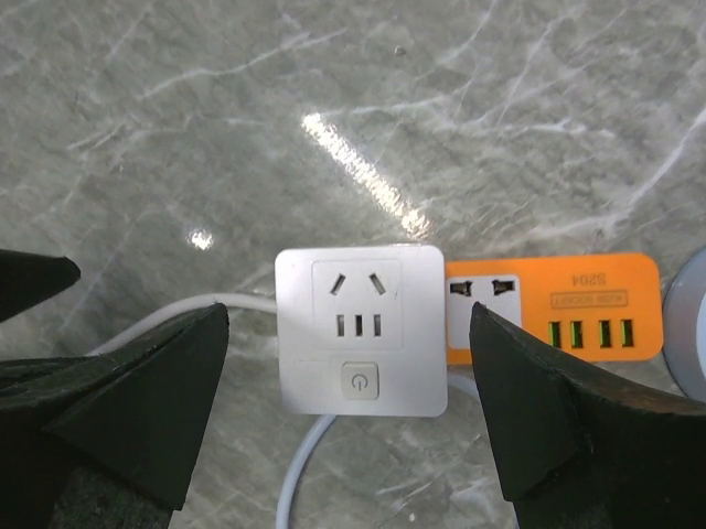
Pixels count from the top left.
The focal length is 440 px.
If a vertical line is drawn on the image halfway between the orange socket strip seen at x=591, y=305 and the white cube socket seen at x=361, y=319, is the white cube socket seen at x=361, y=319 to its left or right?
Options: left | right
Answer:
left
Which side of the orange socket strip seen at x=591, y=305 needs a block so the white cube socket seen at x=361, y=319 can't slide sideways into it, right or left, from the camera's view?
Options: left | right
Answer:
left
